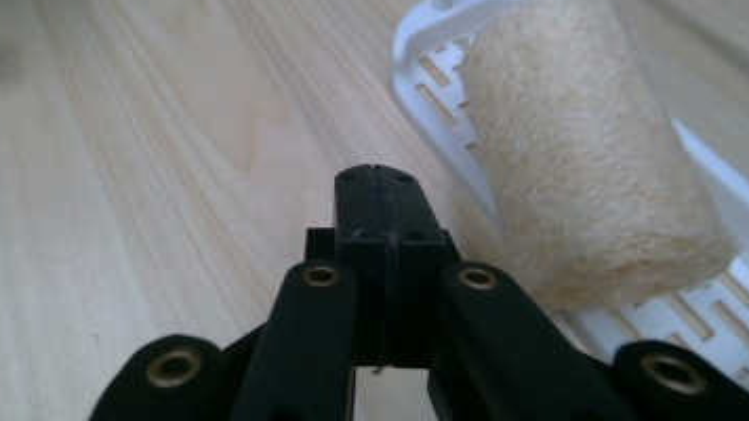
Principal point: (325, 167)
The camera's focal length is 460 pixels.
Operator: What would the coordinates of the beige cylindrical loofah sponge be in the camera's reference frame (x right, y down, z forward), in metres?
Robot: (0.062, 0.015, 0.096)
